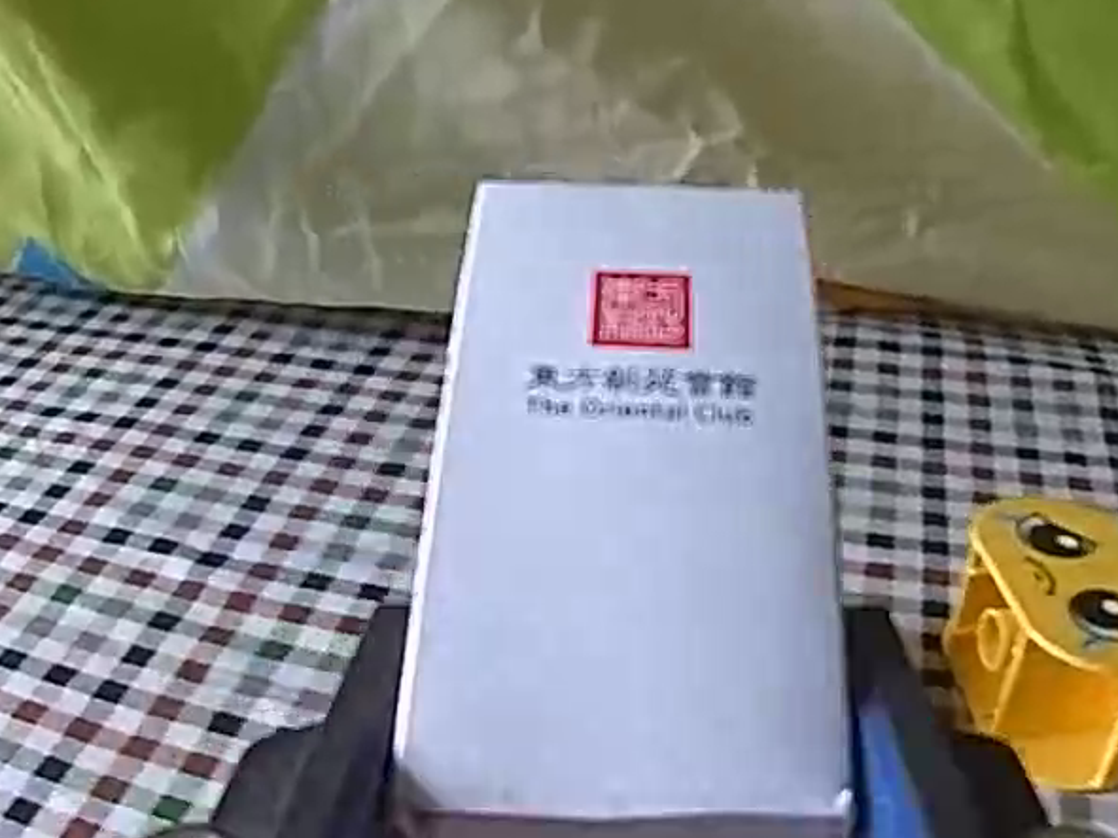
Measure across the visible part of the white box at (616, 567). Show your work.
Physical size ~ 4.0 cm
Edges: (416, 581), (835, 553)
Size in the image = sqrt((835 - 416)**2 + (581 - 553)**2) = 420 px
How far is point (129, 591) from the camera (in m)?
0.25
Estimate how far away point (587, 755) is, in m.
0.10
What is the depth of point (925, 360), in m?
0.36
